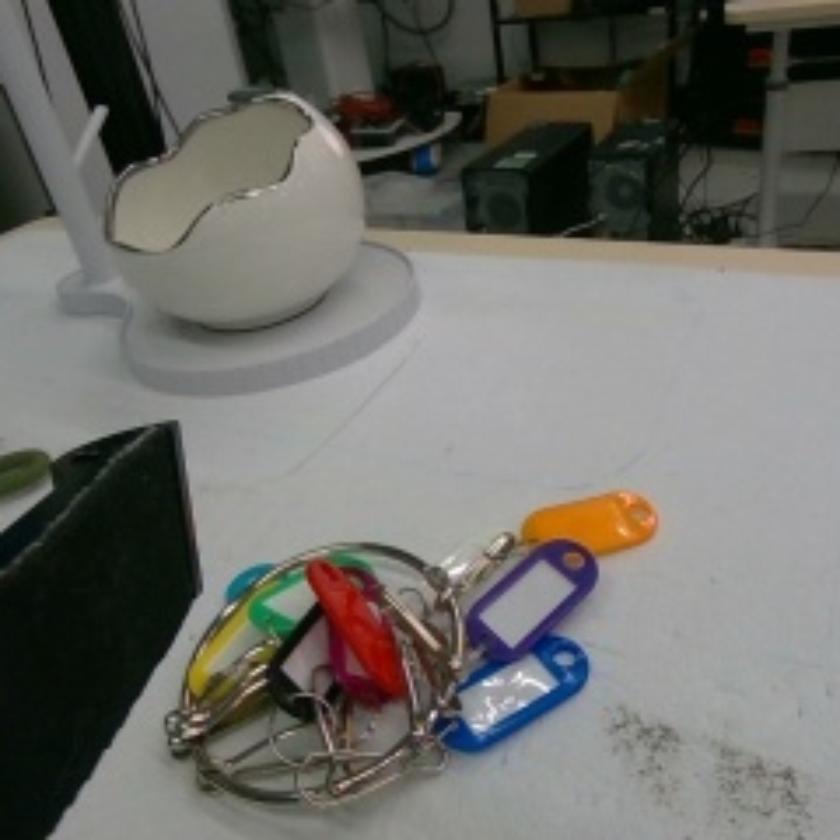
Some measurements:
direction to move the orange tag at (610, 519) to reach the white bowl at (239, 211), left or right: left
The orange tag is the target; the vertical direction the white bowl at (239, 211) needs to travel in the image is down.
